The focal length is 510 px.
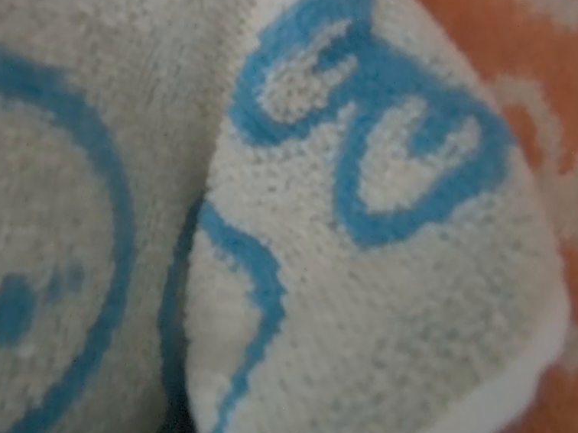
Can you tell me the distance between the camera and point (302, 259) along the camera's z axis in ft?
0.24

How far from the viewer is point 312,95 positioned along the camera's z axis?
0.07 meters

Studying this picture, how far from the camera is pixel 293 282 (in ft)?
0.24

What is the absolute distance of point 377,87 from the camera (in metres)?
0.07

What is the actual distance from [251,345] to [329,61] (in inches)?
1.54

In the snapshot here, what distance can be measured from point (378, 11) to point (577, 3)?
0.04m

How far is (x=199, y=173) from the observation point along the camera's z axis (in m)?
0.08

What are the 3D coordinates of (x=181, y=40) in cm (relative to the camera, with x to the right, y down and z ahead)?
(-1.6, -2.4, 7.0)

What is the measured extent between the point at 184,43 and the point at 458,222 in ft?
0.14

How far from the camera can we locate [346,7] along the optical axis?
72 millimetres

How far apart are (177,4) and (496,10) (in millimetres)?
65

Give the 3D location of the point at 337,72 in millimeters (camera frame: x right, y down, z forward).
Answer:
(7, -20, 75)

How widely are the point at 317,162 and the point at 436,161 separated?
16 millimetres

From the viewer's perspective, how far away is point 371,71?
0.07 meters

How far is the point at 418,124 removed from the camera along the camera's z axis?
0.07 m

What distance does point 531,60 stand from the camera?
3.97 inches

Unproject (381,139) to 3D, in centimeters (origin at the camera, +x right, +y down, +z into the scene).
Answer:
(1.3, -1.0, 7.3)
